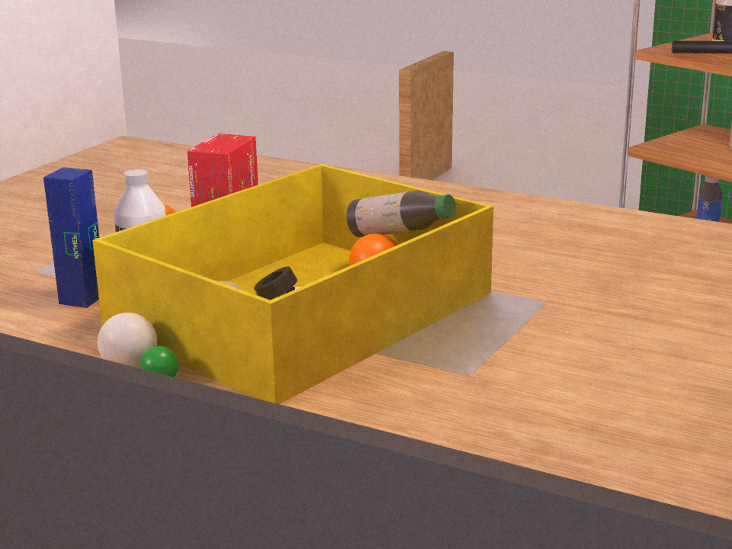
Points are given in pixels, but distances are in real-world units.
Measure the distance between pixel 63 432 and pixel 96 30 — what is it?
1.42 meters

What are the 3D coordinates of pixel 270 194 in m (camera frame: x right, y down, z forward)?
(-0.131, -0.109, 1.585)

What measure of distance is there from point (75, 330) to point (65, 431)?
56.4 cm

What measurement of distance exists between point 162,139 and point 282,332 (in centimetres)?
393.2

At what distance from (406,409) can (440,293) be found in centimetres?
23.8

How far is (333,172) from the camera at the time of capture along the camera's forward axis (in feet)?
5.38

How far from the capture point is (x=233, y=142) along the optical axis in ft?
5.21

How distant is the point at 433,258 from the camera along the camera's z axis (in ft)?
4.60

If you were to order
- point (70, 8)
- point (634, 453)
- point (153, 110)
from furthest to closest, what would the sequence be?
point (153, 110), point (70, 8), point (634, 453)

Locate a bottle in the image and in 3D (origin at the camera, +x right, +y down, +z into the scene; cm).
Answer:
(398, 213), at (4.2, -7.9, 148.8)

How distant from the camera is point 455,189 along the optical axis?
193.0 centimetres

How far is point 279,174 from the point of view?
6.620 feet

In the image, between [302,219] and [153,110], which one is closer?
[302,219]

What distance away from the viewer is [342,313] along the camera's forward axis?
4.238ft

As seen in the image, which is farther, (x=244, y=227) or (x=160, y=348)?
(x=244, y=227)

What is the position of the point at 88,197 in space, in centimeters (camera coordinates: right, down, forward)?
(-35.1, -9.8, 146.5)

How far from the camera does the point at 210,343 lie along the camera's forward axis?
1285 millimetres

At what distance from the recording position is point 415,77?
4.13 meters
